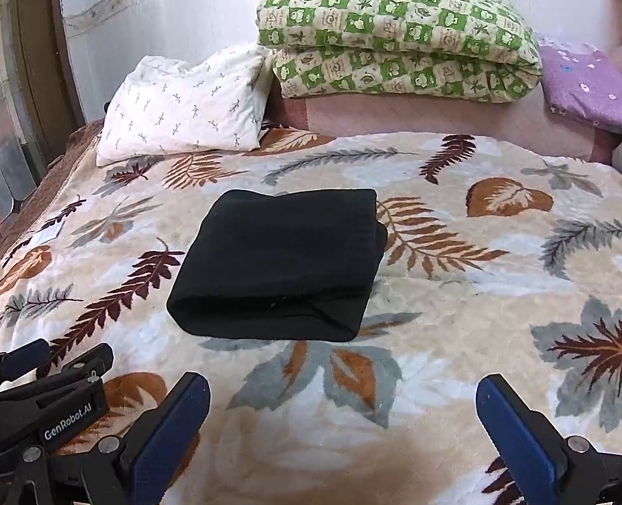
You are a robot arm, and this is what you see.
In camera coordinates, pixel (233, 464) has a depth of 16.5 cm.
In this photo, of pixel (520, 235) and pixel (412, 405), the one closer to the camera is pixel (412, 405).
Pixel (417, 418) and pixel (317, 492) are 8.1 cm apart.
Looking at pixel (478, 295) and pixel (317, 492), the camera sits closer to pixel (317, 492).
Comparing pixel (294, 150) with pixel (417, 418), the nearer to the camera is pixel (417, 418).
A straight line from pixel (294, 150) to pixel (412, 405) would be 48.3 cm long.
